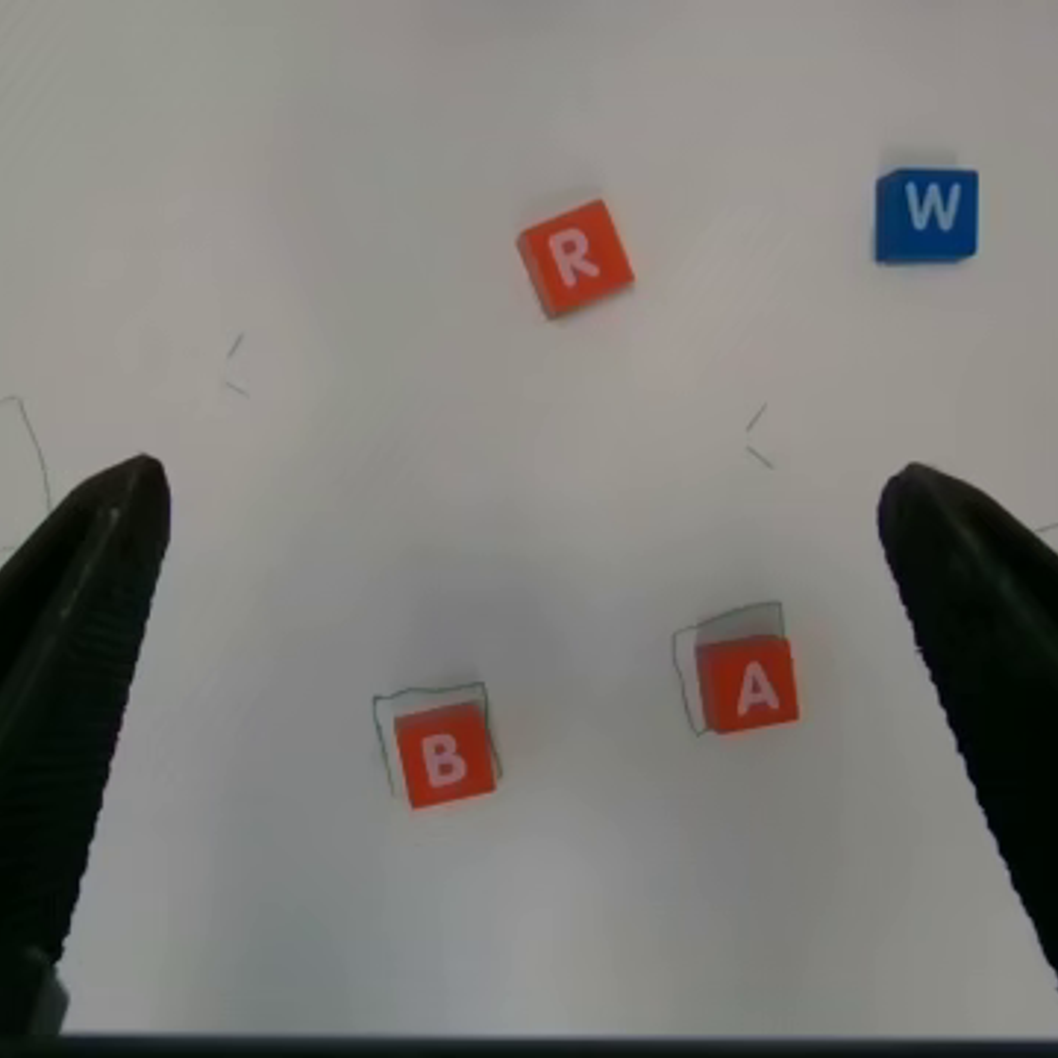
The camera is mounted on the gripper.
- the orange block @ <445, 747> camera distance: 32 centimetres.
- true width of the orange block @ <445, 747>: 3 centimetres.
